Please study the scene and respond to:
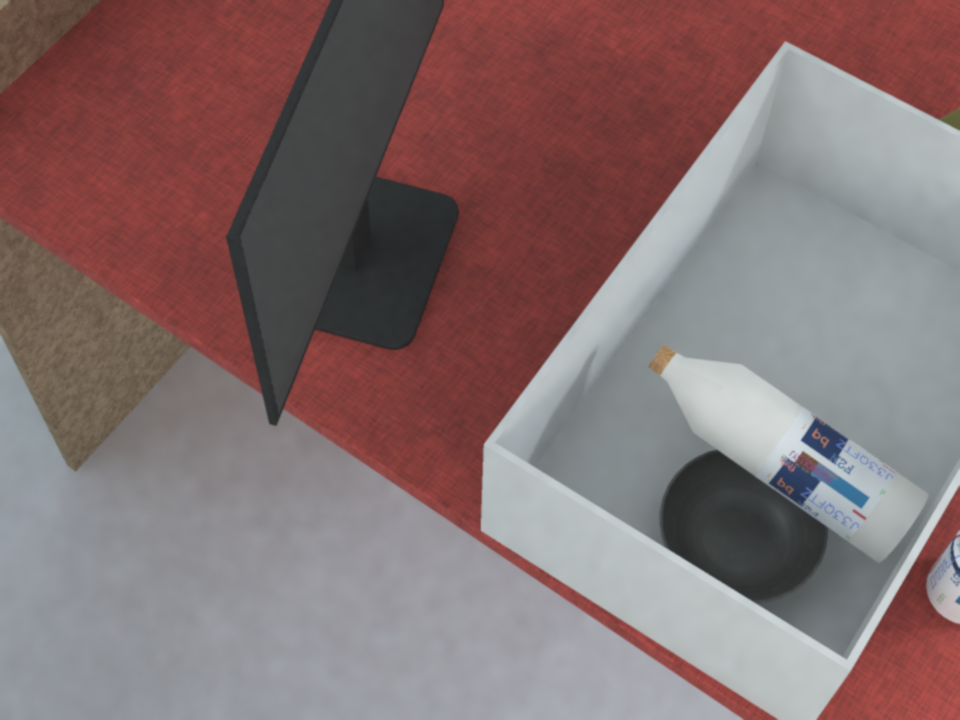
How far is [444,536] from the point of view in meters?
2.735

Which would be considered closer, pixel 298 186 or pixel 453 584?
pixel 298 186

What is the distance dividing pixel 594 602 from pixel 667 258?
397mm

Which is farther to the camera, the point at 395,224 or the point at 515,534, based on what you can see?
the point at 395,224

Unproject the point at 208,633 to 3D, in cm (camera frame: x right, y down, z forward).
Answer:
(-44.2, 44.5, 265.0)

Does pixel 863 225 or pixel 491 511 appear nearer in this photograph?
pixel 491 511

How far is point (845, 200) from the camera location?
1953 millimetres

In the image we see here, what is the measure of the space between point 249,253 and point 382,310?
1.562 ft

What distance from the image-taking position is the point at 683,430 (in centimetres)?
182.5

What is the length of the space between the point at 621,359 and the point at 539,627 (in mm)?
911

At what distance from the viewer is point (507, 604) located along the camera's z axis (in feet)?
8.792

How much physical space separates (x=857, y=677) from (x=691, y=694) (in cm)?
94.1

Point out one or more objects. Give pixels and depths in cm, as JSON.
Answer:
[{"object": "monitor", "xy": [331, 205], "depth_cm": 166.2}]

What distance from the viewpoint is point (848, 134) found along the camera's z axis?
6.094 feet

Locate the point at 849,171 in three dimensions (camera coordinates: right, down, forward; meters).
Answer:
(0.433, -0.221, 1.907)

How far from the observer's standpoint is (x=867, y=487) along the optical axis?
1.651 m

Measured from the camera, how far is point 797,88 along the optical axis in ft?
6.065

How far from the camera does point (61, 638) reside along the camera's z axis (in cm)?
264.3
